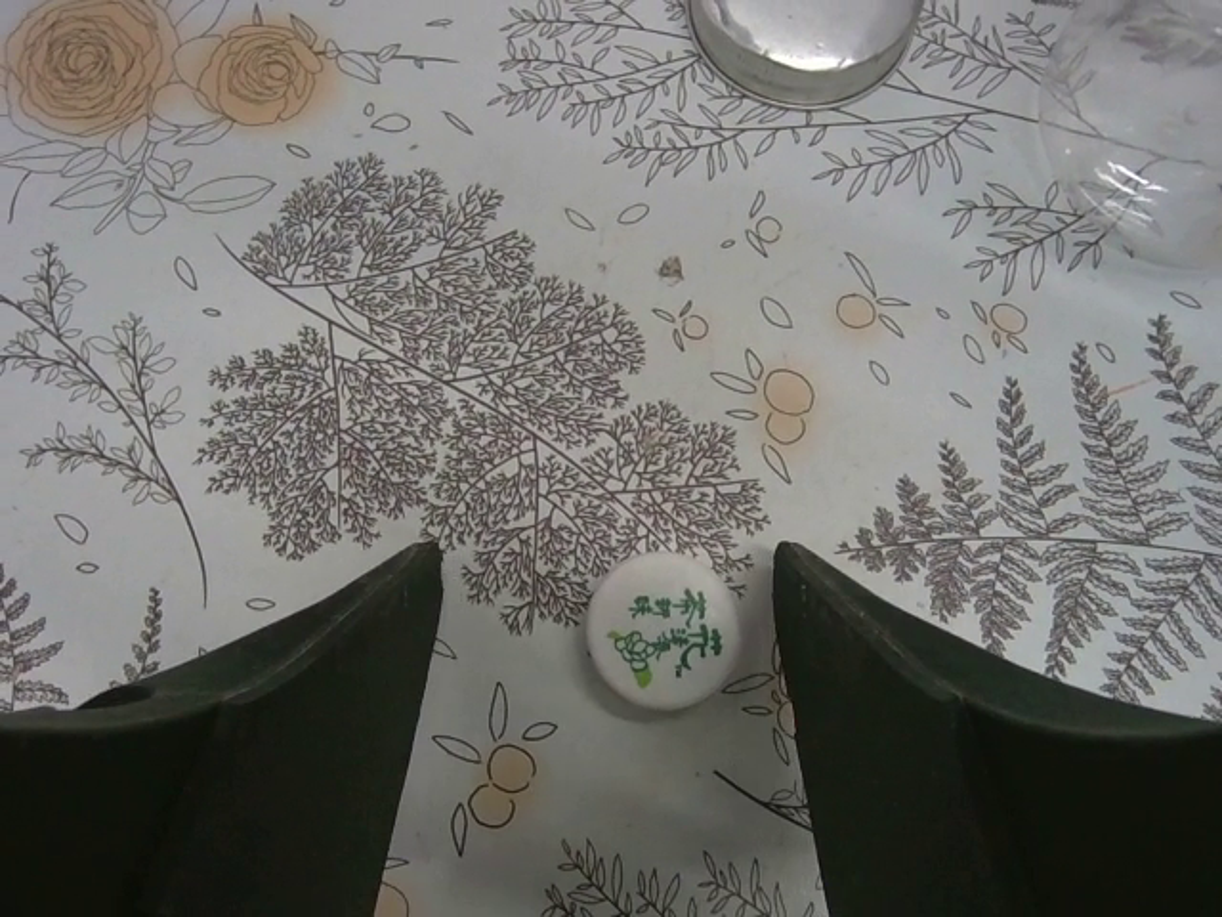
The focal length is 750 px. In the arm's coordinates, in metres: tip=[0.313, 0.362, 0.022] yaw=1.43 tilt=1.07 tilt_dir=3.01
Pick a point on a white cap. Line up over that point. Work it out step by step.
White cap: at (659, 639)
Going straight down, the gripper lands at: (605, 565)
Error right in the picture ≈ 0.010 m
Error up in the picture ≈ -0.015 m
Picture right, in the arm's axes = (cos(yaw), sin(yaw)) = (cos(1.43), sin(1.43)) = (0.140, 0.990)
Picture up, in the arm's axes = (-sin(yaw), cos(yaw)) = (-0.990, 0.140)
Move = error right × picture right + error up × picture up = 0.010 × (0.140, 0.990) + (-0.015) × (-0.990, 0.140) = (0.016, 0.008) m
Target = tip + move = (0.313, 0.362) + (0.016, 0.008) = (0.329, 0.370) m
Distance to move = √(0.016² + 0.008²) = 0.018 m
Lined up to begin with (within 0.02 m)? 0.018 < 0.02, so yes
